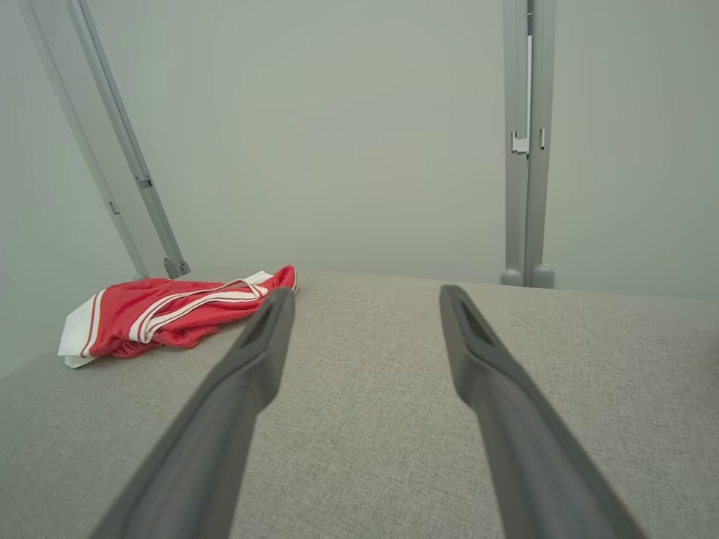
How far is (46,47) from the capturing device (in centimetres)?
79.8

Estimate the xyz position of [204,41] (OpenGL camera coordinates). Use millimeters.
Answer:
(-337, 496, -781)

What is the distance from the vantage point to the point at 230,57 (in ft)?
2.536

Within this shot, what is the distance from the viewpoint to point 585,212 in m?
0.636

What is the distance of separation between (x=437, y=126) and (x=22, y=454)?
0.715 metres

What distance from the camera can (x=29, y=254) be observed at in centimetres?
80.0

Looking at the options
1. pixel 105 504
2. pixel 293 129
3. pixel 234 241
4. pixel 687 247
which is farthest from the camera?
pixel 234 241

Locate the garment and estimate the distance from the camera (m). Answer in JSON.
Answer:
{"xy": [167, 314], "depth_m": 0.435}

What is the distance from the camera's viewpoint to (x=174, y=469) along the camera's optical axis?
56 mm

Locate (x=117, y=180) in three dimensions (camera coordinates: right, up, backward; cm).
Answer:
(-65.5, 24.1, -97.9)

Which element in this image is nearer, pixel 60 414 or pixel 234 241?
pixel 60 414

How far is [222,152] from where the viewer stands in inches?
35.09

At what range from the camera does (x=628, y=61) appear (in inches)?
20.65

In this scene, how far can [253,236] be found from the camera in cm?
97.3

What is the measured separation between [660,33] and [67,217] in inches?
47.43

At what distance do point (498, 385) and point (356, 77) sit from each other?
28.37 inches

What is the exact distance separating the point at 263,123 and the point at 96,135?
476mm

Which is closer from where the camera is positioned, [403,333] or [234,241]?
[403,333]
